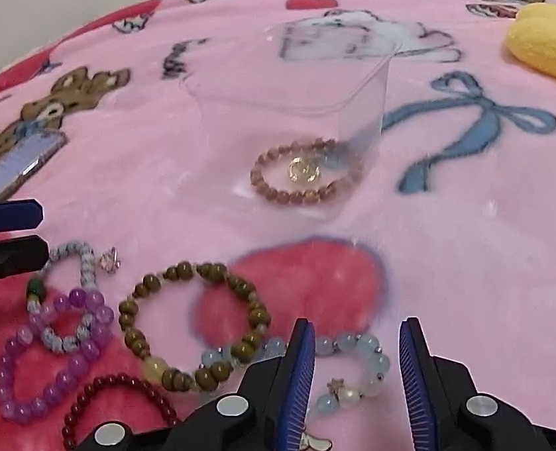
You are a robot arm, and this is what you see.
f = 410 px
<question>The spot at (59, 350): less than 7.5 centimeters from camera? True or false?</question>
<answer>false</answer>
<question>How much farther than the spot at (438, 99) is the spot at (69, 34) from the camera?</question>
<answer>about 41.3 centimeters</answer>
<question>Compare the depth of the spot at (510, 314) and the spot at (480, 234); which is closer to the camera?</question>
<answer>the spot at (510, 314)</answer>
<question>Camera distance of the spot at (65, 439)?</question>
<answer>about 13.2 centimeters</answer>
<question>Looking at this photo, what's the depth of the spot at (188, 242)?</question>
<answer>about 21.0 centimeters</answer>
